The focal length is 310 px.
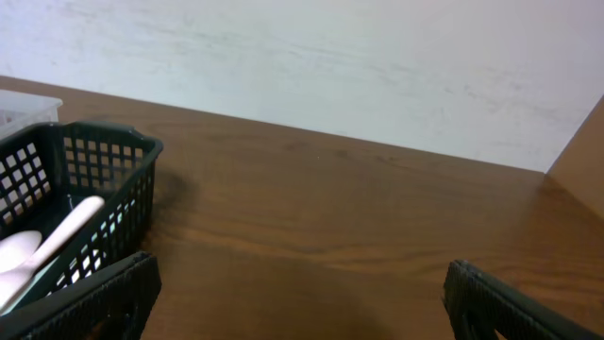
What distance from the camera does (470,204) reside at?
477mm

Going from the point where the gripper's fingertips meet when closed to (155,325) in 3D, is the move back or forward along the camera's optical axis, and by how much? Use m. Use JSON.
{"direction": "forward", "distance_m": 0.144}

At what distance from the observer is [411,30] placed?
50.8 cm

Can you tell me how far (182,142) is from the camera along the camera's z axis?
0.488 metres

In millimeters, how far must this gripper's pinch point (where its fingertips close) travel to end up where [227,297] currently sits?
202

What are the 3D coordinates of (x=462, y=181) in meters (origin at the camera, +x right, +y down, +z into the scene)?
(0.288, 0.023, 0.535)

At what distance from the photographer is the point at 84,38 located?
54.5cm

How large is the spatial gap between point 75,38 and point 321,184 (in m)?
0.516

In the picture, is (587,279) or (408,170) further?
(408,170)

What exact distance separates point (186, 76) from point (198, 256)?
38.6cm

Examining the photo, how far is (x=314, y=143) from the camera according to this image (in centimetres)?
56.7

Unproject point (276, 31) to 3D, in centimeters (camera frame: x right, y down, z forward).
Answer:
(-3.8, -23.3, 51.8)

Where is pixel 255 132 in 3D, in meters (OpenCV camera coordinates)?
(-0.080, -0.066, 0.559)

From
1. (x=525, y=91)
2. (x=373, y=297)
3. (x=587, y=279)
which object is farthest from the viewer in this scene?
(x=525, y=91)

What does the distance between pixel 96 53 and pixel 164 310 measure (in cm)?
52.0

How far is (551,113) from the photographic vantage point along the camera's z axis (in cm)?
56.9

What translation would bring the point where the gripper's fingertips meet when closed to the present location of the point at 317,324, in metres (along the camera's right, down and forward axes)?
(0.016, 0.099, 0.168)

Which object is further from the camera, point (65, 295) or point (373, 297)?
point (373, 297)

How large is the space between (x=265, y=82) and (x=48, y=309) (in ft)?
1.764

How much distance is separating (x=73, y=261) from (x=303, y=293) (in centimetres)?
18.5

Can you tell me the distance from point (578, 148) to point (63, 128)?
0.818m

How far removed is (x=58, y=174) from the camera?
1.046ft

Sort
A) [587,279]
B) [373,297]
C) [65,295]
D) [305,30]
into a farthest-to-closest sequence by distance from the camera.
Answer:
1. [305,30]
2. [587,279]
3. [373,297]
4. [65,295]

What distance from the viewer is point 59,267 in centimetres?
17.7

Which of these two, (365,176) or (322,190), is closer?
(322,190)

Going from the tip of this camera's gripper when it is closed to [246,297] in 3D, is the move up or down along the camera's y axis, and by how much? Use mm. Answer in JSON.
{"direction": "down", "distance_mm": 80}

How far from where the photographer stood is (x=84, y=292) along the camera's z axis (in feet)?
0.229
